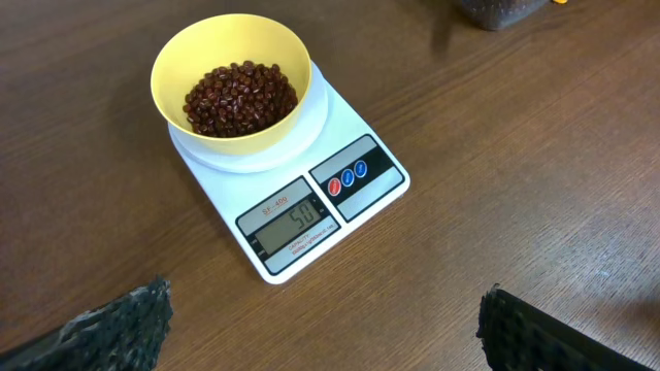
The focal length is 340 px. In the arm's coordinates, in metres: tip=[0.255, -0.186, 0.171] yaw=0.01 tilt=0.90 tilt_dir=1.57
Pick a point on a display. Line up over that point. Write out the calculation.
Display: pixel (292, 222)
Going straight down, the gripper lands at: (323, 330)
Gap right in the picture ≈ -0.027 m
Gap up in the picture ≈ 0.081 m
Picture right, in the arm's axes = (cos(yaw), sin(yaw)) = (cos(0.01), sin(0.01)) = (1.000, 0.010)
Picture up, in the arm's axes = (-sin(yaw), cos(yaw)) = (-0.010, 1.000)
Move = gap right × picture right + gap up × picture up = -0.027 × (1.000, 0.010) + 0.081 × (-0.010, 1.000) = (-0.028, 0.081) m
New position = tip + move = (0.255, -0.186) + (-0.028, 0.081) = (0.227, -0.105) m
Length of the move = √((-0.028)² + 0.081²) = 0.086 m
Lined up to begin with (within 0.02 m)? 0.086 ≥ 0.02, so no
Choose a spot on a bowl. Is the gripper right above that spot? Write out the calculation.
Bowl: pixel (232, 36)
Going straight down, the gripper lands at: (323, 330)
Gap right in the picture ≈ -0.083 m
Gap up in the picture ≈ 0.227 m
Picture right, in the arm's axes = (cos(yaw), sin(yaw)) = (cos(0.01), sin(0.01)) = (1.000, 0.010)
Picture up, in the arm's axes = (-sin(yaw), cos(yaw)) = (-0.010, 1.000)
Move = gap right × picture right + gap up × picture up = -0.083 × (1.000, 0.010) + 0.227 × (-0.010, 1.000) = (-0.085, 0.226) m
New position = tip + move = (0.255, -0.186) + (-0.085, 0.226) = (0.170, 0.040) m
Length of the move = √((-0.085)² + 0.226²) = 0.241 m
Lined up (within 0.02 m)? 0.241 ≥ 0.02, so no
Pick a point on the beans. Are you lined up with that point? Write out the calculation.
Beans: pixel (240, 98)
Going straight down, the gripper lands at: (323, 330)
Gap right in the picture ≈ -0.072 m
Gap up in the picture ≈ 0.175 m
Picture right, in the arm's axes = (cos(yaw), sin(yaw)) = (cos(0.01), sin(0.01)) = (1.000, 0.010)
Picture up, in the arm's axes = (-sin(yaw), cos(yaw)) = (-0.010, 1.000)
Move = gap right × picture right + gap up × picture up = -0.072 × (1.000, 0.010) + 0.175 × (-0.010, 1.000) = (-0.074, 0.174) m
New position = tip + move = (0.255, -0.186) + (-0.074, 0.174) = (0.181, -0.012) m
Length of the move = √((-0.074)² + 0.174²) = 0.189 m
Lined up (within 0.02 m)? 0.189 ≥ 0.02, so no
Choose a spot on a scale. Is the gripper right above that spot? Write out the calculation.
Scale: pixel (356, 211)
Going straight down, the gripper lands at: (323, 330)
Gap right in the picture ≈ 0.026 m
Gap up in the picture ≈ 0.093 m
Picture right, in the arm's axes = (cos(yaw), sin(yaw)) = (cos(0.01), sin(0.01)) = (1.000, 0.010)
Picture up, in the arm's axes = (-sin(yaw), cos(yaw)) = (-0.010, 1.000)
Move = gap right × picture right + gap up × picture up = 0.026 × (1.000, 0.010) + 0.093 × (-0.010, 1.000) = (0.025, 0.093) m
New position = tip + move = (0.255, -0.186) + (0.025, 0.093) = (0.280, -0.093) m
Length of the move = √(0.025² + 0.093²) = 0.096 m
Lined up (within 0.02 m)? 0.096 ≥ 0.02, so no
